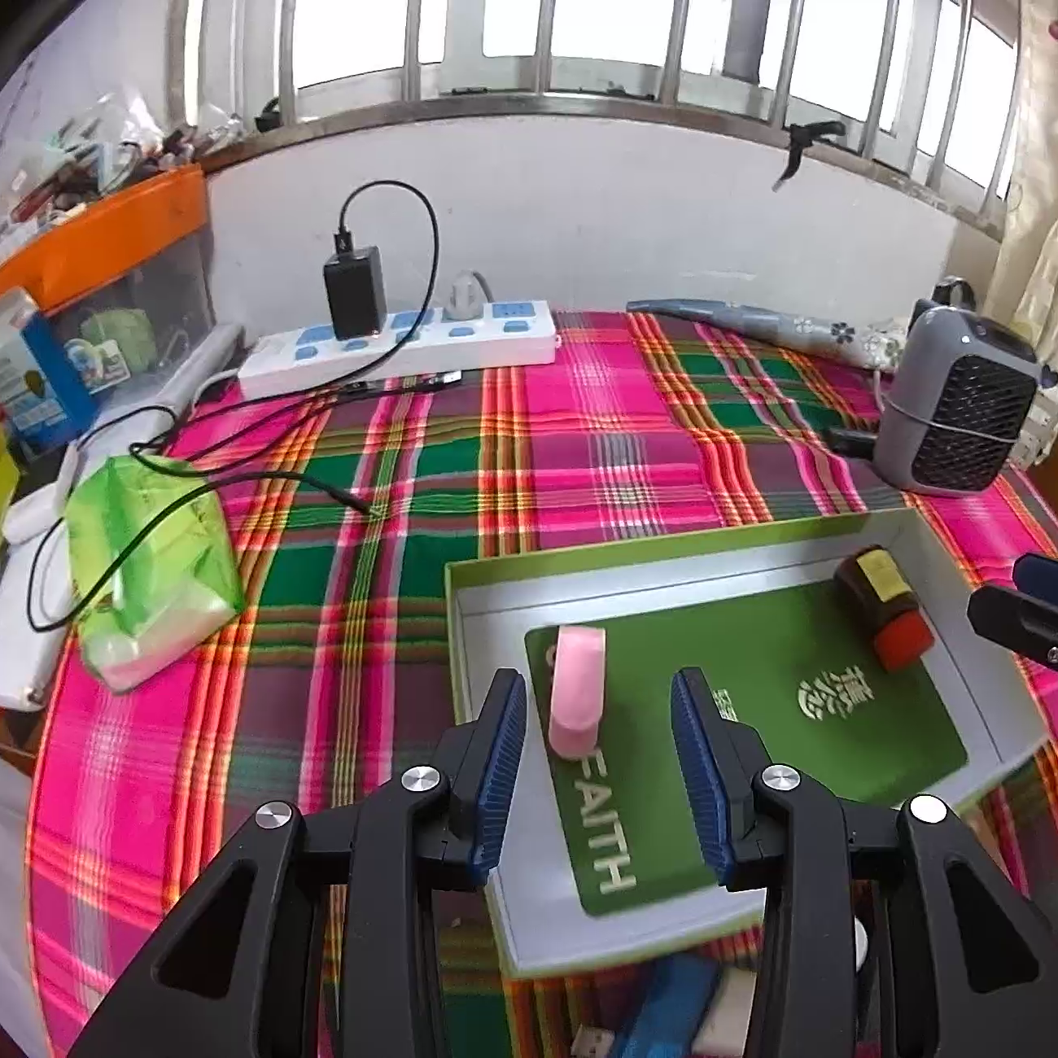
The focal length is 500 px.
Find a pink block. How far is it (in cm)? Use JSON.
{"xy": [578, 692], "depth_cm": 16.4}
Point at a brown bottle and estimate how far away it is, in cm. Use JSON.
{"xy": [880, 602], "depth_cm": 19.8}
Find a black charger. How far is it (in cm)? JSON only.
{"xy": [355, 293], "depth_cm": 29.9}
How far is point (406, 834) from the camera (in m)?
0.06
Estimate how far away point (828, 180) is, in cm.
44.5
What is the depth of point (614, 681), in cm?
19.4
